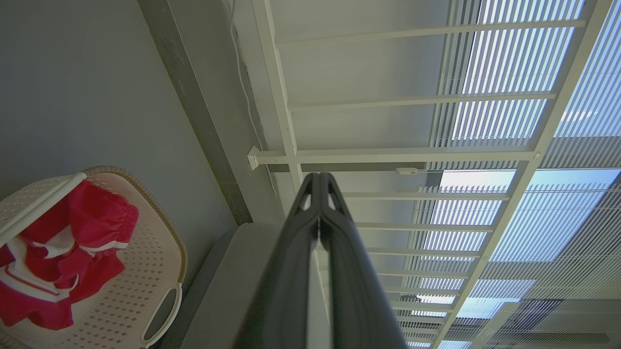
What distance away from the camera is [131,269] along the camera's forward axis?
0.451 metres

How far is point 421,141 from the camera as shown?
1021 mm

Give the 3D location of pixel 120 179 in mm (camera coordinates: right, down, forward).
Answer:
(-277, 19, 338)

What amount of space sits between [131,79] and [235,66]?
35.6cm

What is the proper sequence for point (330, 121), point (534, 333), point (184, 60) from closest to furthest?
1. point (184, 60)
2. point (330, 121)
3. point (534, 333)

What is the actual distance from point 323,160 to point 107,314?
67.5 cm

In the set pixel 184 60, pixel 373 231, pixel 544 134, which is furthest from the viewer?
pixel 373 231

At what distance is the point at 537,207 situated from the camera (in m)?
1.002

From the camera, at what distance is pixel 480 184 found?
3.164ft

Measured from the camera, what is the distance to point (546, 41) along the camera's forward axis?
662 millimetres

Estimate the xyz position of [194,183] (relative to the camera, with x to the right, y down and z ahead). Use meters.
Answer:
(-0.338, 0.049, 0.690)

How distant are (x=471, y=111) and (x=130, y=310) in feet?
3.455

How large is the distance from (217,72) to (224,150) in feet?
0.748

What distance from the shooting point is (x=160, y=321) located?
0.408 meters

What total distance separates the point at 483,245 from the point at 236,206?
1102 millimetres

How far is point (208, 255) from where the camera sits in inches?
27.38

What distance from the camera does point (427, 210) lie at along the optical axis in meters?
1.044

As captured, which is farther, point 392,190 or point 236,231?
point 392,190

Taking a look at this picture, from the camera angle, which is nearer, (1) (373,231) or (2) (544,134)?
(2) (544,134)

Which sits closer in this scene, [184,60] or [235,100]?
[184,60]

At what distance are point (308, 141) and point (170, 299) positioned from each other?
2.631 feet

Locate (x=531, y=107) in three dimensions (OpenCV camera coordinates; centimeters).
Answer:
(73.7, -19.7, 75.4)

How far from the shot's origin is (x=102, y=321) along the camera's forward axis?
381 millimetres
